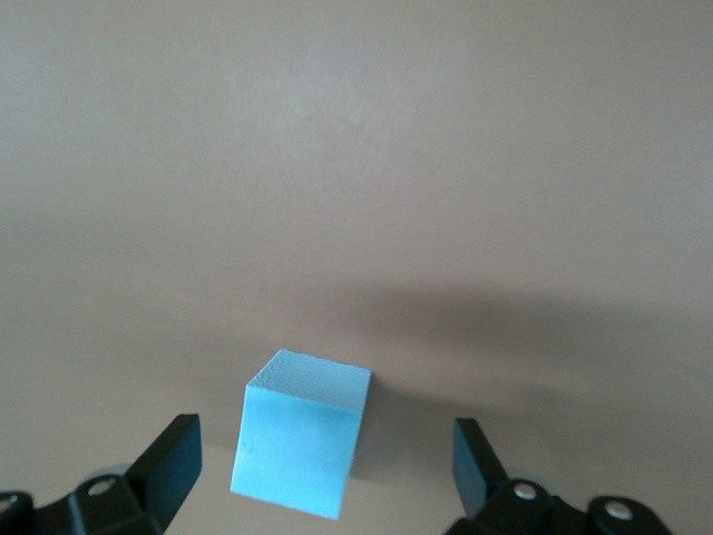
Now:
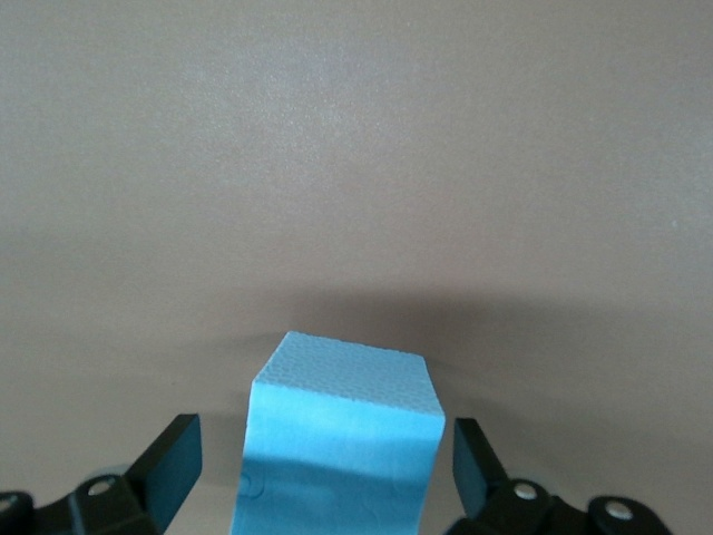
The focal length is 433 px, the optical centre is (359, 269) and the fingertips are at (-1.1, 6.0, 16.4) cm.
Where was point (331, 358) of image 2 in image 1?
[303, 370]
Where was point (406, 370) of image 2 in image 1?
[352, 381]
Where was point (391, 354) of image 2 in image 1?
[346, 368]
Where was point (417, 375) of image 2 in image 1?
[358, 384]
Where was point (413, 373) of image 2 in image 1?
[356, 383]
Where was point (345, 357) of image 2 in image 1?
[314, 370]
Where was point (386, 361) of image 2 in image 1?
[340, 374]
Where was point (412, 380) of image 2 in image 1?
[352, 388]
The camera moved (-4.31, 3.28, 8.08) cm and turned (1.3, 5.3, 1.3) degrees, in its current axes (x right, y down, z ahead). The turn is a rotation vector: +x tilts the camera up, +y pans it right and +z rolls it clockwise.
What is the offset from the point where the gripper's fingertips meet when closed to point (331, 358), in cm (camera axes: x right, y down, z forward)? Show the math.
In image 1: (303, 370)
Lens distortion: small
Corrected for the turn = (303, 370) rotated by (-1.3, -5.3, -1.3) degrees = (264, 384)
Parallax in x = 264 - 331 = -67 px
Pixels from centre = 264 - 359 = -95 px
Depth = (focal length * move right - pixels from centre * move ahead) / parallax = (433 * (-4.31) - (-95) * 8.08) / (-67) = (-1866.23 - (-767.6)) / (-67) = -1098.63 / (-67) = 16.4 cm
Right of the camera = (x - centre x) * depth / focal length = (331 - 359) * 16.4 / 433 = -1.1 cm
Down from the camera = (y - centre y) * depth / focal length = (358 - 269) * 16.4 / 433 = 3.4 cm
From the fingertips = (right, down, depth) - fingertips = (-1.1, 3.4, 16.4) - (-1.1, 6.0, 16.4) = (0.0, -2.6, 0.0) cm
Is that point where the fingertips would close? no
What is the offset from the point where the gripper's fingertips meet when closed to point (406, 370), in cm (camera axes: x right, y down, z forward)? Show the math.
In image 1: (352, 381)
Lens distortion: small
Corrected for the turn = (352, 381) rotated by (-1.3, -5.3, -1.3) degrees = (314, 393)
Parallax in x = 314 - 406 = -92 px
Pixels from centre = 314 - 359 = -45 px
Depth = (focal length * move right - pixels from centre * move ahead) / parallax = (433 * (-4.31) - (-45) * 8.08) / (-92) = (-1866.23 - (-363.6)) / (-92) = -1502.63 / (-92) = 16.3 cm
Right of the camera = (x - centre x) * depth / focal length = (406 - 359) * 16.3 / 433 = 1.8 cm
Down from the camera = (y - centre y) * depth / focal length = (370 - 269) * 16.3 / 433 = 3.8 cm
From the fingertips = (right, down, depth) - fingertips = (1.8, 3.8, 16.3) - (-1.1, 6.0, 16.4) = (2.9, -2.2, -0.1) cm
Is that point where the fingertips would close? no
